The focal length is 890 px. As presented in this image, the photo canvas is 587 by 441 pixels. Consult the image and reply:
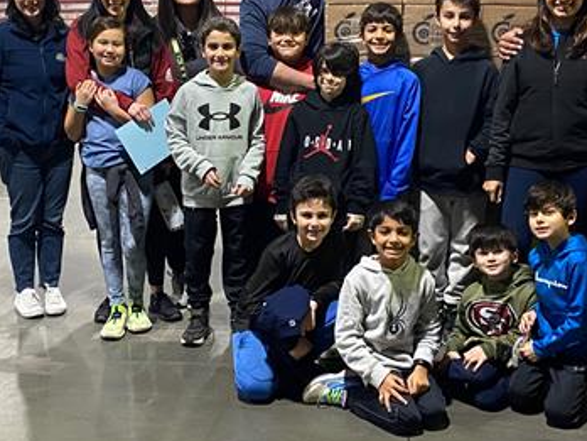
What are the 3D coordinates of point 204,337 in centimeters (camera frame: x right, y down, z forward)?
(-38, 49, 381)

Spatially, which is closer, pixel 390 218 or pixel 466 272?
pixel 390 218

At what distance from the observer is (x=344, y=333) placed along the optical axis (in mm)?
3094

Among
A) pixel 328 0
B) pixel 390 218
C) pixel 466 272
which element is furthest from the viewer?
pixel 328 0

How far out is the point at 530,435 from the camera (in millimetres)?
3022

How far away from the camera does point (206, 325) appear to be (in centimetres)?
384

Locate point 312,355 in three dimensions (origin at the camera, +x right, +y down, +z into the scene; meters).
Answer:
(0.07, 0.49, 3.31)

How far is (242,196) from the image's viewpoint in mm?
3556

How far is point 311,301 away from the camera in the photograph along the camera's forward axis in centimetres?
319

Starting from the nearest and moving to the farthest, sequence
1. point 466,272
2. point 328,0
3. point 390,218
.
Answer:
point 390,218 → point 466,272 → point 328,0

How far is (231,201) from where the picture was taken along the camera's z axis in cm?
359

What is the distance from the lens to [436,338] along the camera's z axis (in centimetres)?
317

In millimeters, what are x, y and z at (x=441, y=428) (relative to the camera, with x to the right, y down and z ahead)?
(499, 698, 3060)

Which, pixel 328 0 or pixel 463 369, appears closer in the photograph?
pixel 463 369

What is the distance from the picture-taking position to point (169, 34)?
3863 mm

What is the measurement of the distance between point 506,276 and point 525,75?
30.6 inches

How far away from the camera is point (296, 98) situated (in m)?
3.66

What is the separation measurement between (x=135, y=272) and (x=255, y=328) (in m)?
0.89

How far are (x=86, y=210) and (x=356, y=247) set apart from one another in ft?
4.56

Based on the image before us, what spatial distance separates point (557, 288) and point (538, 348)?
0.22 m

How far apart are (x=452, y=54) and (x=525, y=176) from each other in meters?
0.57

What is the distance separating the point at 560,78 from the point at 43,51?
218cm

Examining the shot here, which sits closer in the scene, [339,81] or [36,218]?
[339,81]
